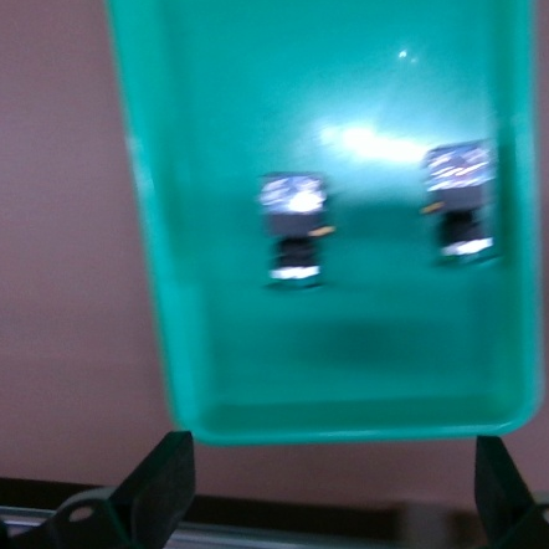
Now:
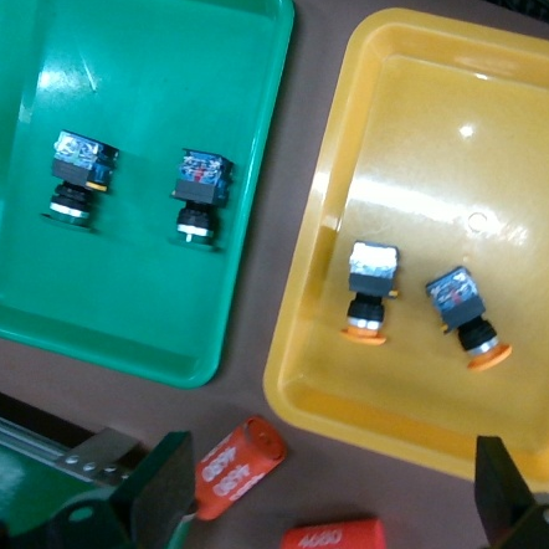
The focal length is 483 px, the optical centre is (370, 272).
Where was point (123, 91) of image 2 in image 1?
[310, 102]
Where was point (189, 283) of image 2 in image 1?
[461, 311]
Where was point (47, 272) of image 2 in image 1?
[279, 351]
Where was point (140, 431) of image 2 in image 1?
[449, 494]
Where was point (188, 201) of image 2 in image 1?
[448, 213]
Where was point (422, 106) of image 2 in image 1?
out of view
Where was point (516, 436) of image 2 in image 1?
out of view
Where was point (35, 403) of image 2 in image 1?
[309, 500]
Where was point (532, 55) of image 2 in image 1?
out of view
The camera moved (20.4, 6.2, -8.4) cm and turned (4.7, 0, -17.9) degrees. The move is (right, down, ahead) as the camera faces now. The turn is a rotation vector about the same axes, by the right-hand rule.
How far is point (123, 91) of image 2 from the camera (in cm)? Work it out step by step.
Same point in image 1: (310, 102)
Lens distortion: small
Without the rotation = (310, 102) rotated by (-4.7, 0, 17.9) degrees = (359, 135)
Parallax in x = 359 - 123 = 236 px
Pixels from centre = 359 - 370 = -11 px
Depth = (focal length * move right - pixels from centre * move ahead) / parallax = (483 * 20.4 - (-11) * (-8.4)) / 236 = (9853.2 - 92.4) / 236 = 9760.8 / 236 = 41.4 cm
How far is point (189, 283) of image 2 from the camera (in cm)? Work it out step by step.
Same point in image 1: (461, 311)
Lens distortion: small
Without the rotation = (461, 311) rotated by (-4.7, 0, 17.9) degrees = (439, 377)
Parallax in x = 439 - 189 = 250 px
Pixels from centre = 439 - 370 = 69 px
Depth = (focal length * move right - pixels from centre * move ahead) / parallax = (483 * 20.4 - 69 * (-8.4)) / 250 = (9853.2 - (-579.6)) / 250 = 10432.8 / 250 = 41.7 cm
